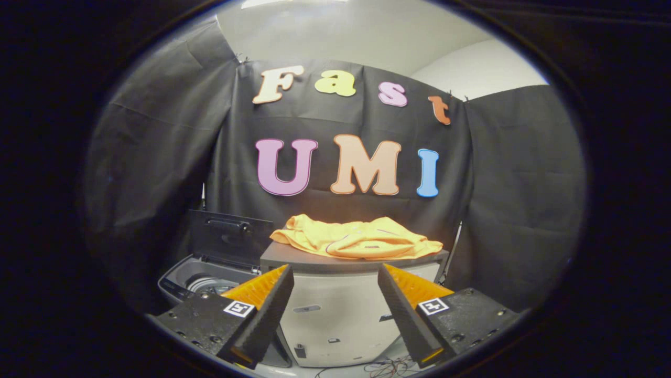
[request] distance from the washing machine @ 209,273 to the grey-topped white cabinet @ 341,310? Tell me briefly.
[reply] Looks like 54.7 cm.
[request] What's the camera depth reading for the washing machine @ 209,273? Tell me briefly.
[reply] 45.0 cm from the camera.
[request] Guess how far pixel 253,115 is from the lens. Answer in a sentence.
[reply] I'd say 69.2 cm.
[request] What's the distance from my viewpoint to the grey-topped white cabinet @ 341,310? Tell me briefly.
[reply] 26.4 cm or so.
[request] Camera-to-pixel 393,235 range? Tell me briefly.
[reply] 32.6 cm or so.
